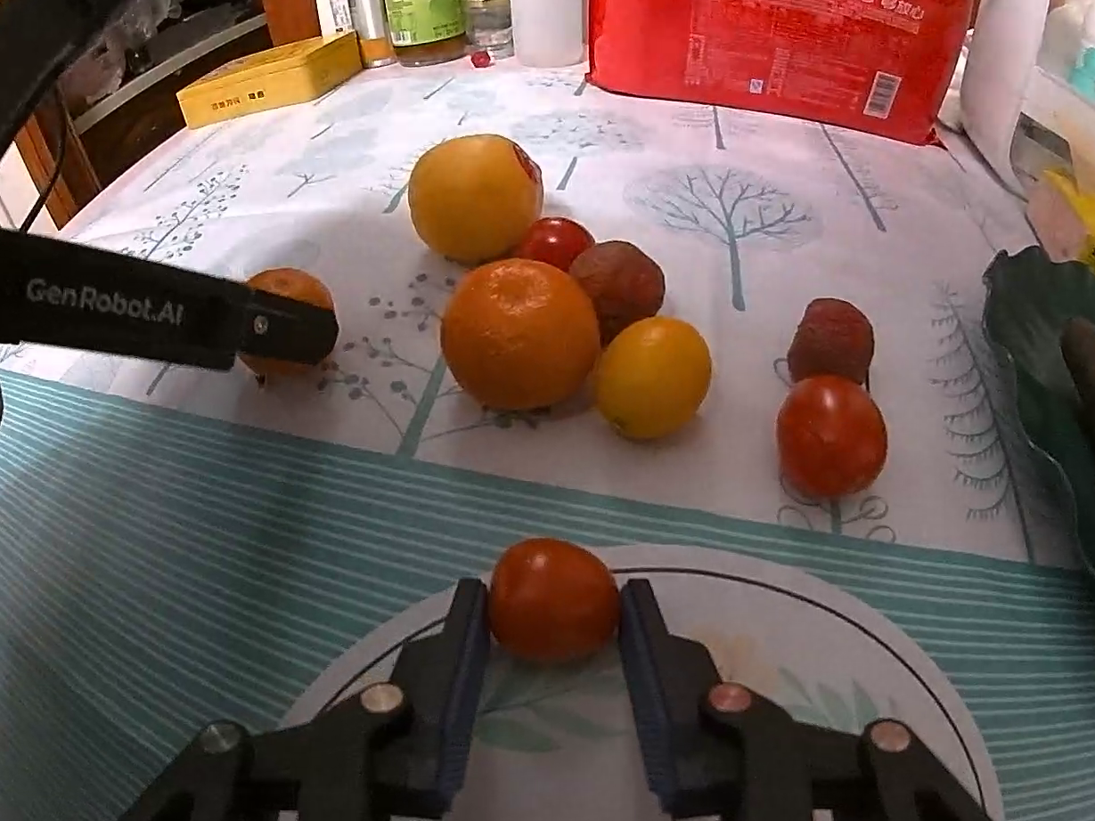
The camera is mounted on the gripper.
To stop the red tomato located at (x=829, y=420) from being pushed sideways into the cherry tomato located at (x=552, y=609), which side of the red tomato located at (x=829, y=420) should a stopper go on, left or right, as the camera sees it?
Left
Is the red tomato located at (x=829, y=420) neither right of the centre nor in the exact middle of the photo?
No
